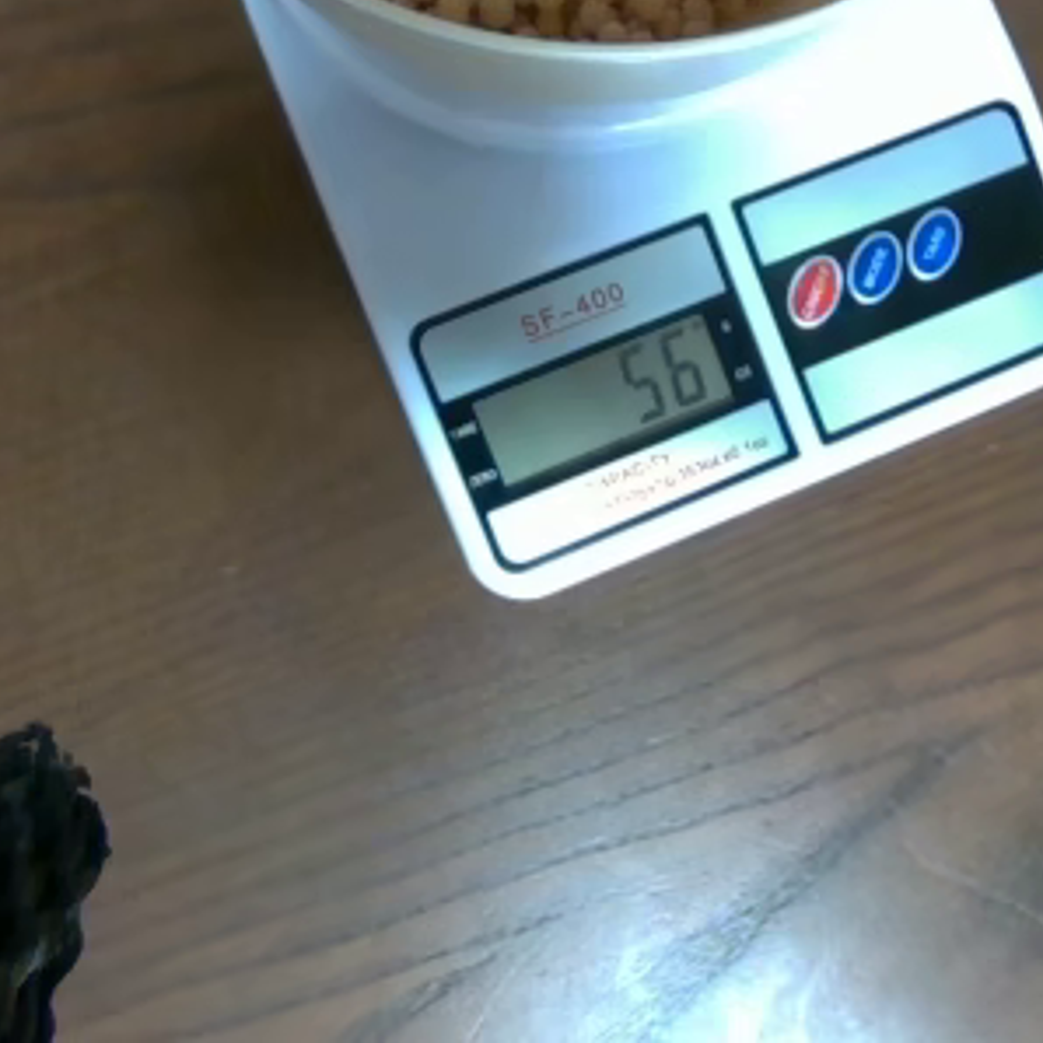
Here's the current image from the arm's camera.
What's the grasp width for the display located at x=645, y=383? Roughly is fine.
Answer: 2 cm
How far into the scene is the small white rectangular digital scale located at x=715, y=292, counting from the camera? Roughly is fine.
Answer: 25 cm
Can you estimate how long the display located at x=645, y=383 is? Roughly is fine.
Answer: 5 cm
